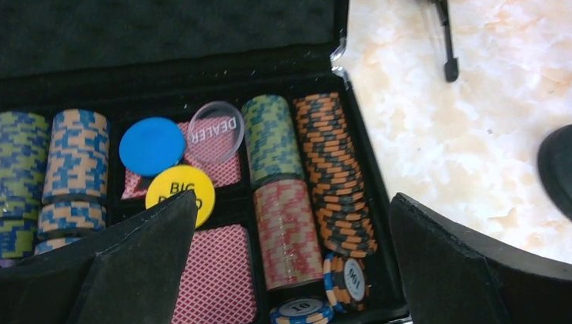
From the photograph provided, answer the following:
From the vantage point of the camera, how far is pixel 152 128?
0.266 metres

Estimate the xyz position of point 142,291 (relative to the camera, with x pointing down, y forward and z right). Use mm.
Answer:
(38, 99, -42)

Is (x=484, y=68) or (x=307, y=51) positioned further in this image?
(x=484, y=68)

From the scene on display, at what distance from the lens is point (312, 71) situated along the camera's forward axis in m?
0.281

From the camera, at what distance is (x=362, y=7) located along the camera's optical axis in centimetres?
37.5

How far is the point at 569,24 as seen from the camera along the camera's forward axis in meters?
0.375

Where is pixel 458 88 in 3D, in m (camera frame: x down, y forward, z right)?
(-0.074, 0.329, 0.173)

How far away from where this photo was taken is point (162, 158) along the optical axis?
10.07 inches

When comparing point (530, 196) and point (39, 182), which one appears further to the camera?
point (530, 196)

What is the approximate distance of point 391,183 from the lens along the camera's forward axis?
0.926 feet

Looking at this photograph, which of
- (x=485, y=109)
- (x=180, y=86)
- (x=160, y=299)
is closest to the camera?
(x=160, y=299)

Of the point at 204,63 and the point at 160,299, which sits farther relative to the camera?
the point at 204,63

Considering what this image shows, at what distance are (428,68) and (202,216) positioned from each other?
26.7 cm

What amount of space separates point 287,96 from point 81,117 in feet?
0.518

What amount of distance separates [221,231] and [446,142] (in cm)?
21.4

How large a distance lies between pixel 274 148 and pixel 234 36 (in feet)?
0.346

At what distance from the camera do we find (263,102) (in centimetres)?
25.6

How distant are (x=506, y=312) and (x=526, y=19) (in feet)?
1.423

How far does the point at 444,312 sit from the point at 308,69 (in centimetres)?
22.4

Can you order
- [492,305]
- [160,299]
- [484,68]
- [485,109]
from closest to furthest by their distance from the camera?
[492,305] → [160,299] → [485,109] → [484,68]

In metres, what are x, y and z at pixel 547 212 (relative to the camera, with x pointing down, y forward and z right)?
(0.043, 0.276, 0.221)

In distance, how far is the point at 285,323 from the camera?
0.643 ft

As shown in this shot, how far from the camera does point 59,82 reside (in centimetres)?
26.3
